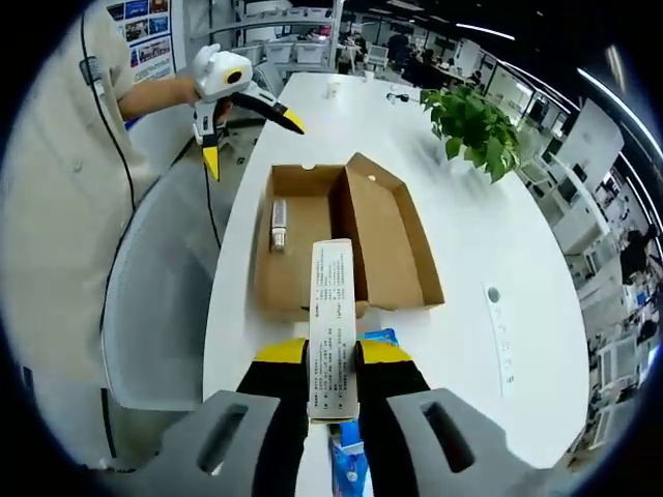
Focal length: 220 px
From this photo, how wide is the long white printed carton?
A) 1.2 cm
B) 2.7 cm
C) 0.6 cm
B
Estimate the distance between the camera and the silver tube.
A) 40.8 cm
B) 84.6 cm
C) 9.5 cm
D) 19.6 cm
A
Camera distance of the open cardboard shoe box?
A) 68.4 cm
B) 39.2 cm
B
